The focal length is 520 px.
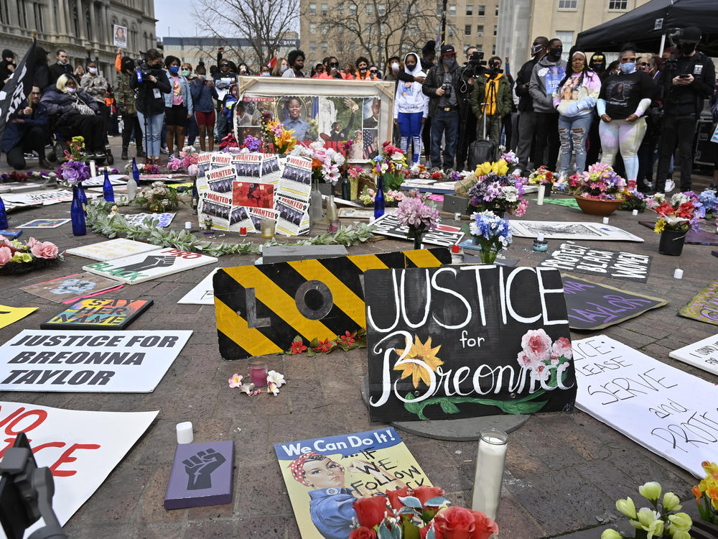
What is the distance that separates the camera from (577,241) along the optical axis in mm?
6352

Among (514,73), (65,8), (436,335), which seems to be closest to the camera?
(436,335)

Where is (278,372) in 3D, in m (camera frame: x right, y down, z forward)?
(-0.49, 0.63, 3.15)

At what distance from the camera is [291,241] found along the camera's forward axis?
5891 mm

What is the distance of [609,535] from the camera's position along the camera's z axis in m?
1.51

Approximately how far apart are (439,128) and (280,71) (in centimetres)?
365

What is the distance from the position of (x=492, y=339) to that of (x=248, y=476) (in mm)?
1372

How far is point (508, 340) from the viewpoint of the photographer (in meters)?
2.73

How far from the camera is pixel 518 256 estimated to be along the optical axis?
559 cm

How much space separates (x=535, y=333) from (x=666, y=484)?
0.86m

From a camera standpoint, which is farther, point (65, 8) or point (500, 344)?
point (65, 8)

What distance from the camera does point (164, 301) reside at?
164 inches

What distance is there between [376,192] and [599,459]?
5344 mm

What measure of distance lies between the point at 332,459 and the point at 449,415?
26.8 inches

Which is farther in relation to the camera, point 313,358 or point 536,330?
point 313,358

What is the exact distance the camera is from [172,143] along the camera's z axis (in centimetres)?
1267

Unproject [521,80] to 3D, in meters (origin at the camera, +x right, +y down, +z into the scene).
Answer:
(3.39, -3.94, 10.80)

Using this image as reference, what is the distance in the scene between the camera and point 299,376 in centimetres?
313

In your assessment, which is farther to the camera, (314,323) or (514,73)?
(514,73)

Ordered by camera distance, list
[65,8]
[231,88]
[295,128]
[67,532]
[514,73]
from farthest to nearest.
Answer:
[65,8] > [514,73] > [231,88] > [295,128] > [67,532]

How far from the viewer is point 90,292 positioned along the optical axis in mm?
4266

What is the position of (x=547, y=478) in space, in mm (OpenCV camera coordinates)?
(832, 924, 2289)

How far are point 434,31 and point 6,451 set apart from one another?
52713 millimetres
